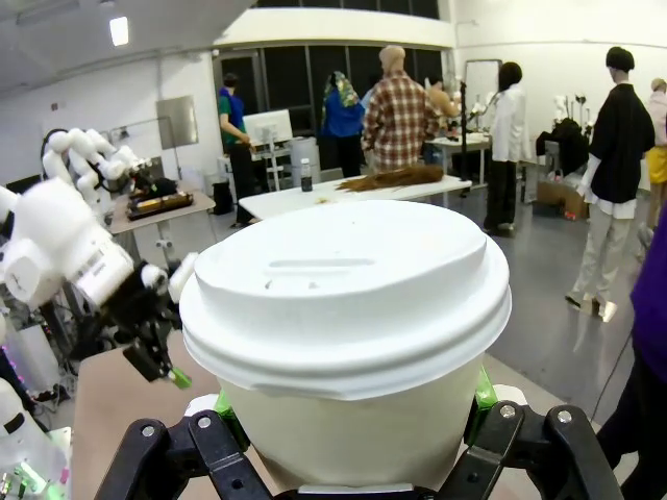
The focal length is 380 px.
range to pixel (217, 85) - 577.2 cm.
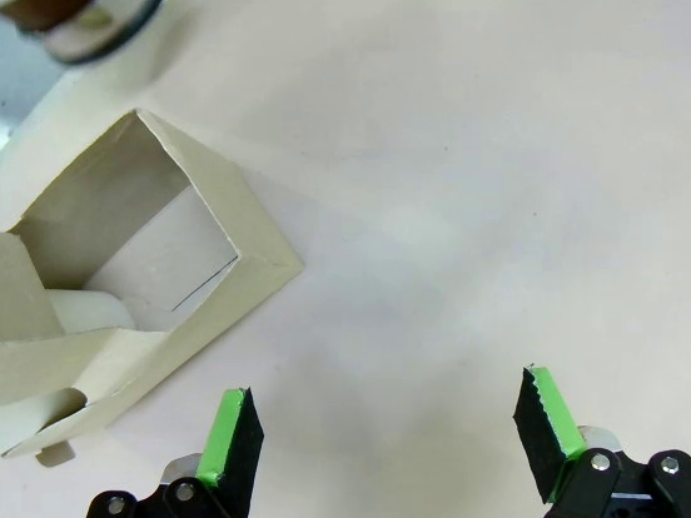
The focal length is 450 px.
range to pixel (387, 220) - 24.4 cm.
